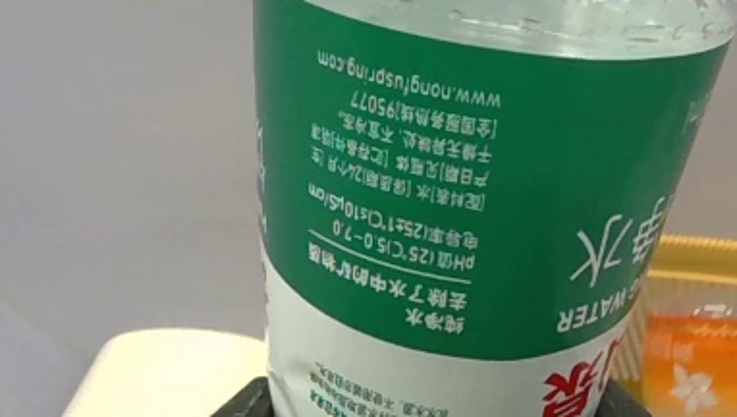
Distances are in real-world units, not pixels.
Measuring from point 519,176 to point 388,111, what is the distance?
0.015 m

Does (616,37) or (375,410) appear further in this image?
(375,410)

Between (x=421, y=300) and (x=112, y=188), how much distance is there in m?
0.554

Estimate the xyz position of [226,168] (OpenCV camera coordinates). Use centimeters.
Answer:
(-8.8, -2.4, 55.4)

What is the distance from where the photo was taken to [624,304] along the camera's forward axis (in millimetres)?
108

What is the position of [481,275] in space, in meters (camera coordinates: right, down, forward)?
(0.013, 0.008, 0.096)

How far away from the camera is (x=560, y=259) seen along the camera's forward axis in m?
0.096

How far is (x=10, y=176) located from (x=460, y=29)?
632 millimetres

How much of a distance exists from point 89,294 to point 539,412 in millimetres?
712

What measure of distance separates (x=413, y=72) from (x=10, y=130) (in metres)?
0.574

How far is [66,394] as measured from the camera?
874mm

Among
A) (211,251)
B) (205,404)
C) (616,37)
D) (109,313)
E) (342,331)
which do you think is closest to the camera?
(616,37)

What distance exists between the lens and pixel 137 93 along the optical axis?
1.730ft

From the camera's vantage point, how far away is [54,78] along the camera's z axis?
1.780 feet

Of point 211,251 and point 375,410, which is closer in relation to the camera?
point 375,410

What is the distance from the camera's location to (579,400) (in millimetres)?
113

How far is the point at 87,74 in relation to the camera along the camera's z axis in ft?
1.736

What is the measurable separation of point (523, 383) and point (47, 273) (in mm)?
721

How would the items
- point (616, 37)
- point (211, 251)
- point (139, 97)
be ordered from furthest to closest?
point (211, 251) → point (139, 97) → point (616, 37)

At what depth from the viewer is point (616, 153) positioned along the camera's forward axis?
0.090m

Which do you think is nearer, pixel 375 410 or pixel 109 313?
pixel 375 410

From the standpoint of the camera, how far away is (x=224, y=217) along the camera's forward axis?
60.2 cm

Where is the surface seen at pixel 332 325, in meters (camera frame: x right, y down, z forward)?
(-0.004, 0.015, 0.107)
